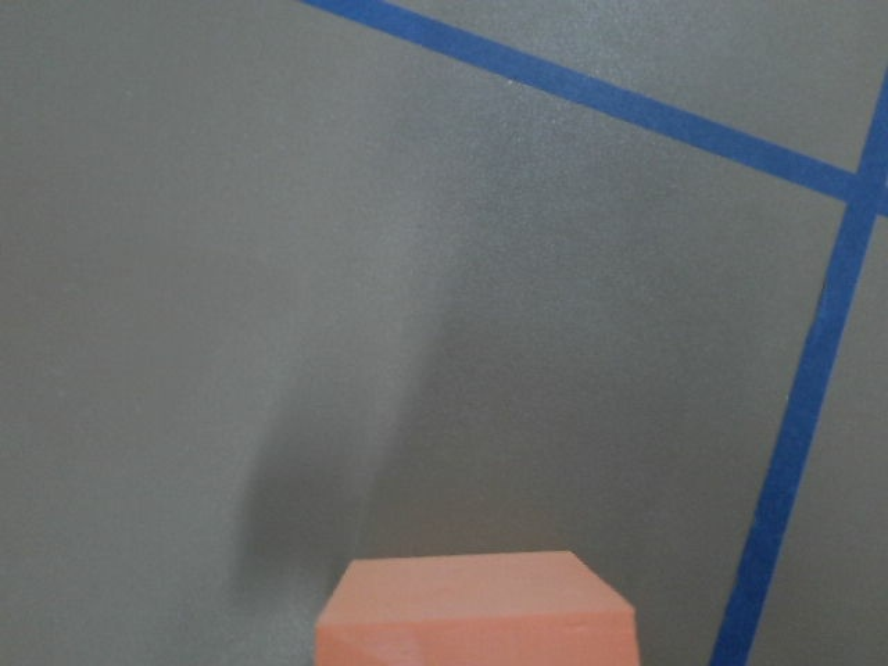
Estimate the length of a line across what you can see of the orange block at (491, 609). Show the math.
Real size ≈ 6.3 cm
Edge pixels: (325, 609), (632, 609)
Size in pixels = 632 - 325 = 307 px
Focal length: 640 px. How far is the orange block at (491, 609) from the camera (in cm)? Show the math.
Distance from the camera = focal length × real size / size in pixels = 640 × 6.3 / 307 = 13.1 cm
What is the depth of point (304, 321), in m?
0.191
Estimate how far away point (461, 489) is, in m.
0.186
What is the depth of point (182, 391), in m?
0.187
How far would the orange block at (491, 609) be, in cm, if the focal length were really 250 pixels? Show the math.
Distance from the camera = focal length × real size / size in pixels = 250 × 6.3 / 307 = 5.1 cm
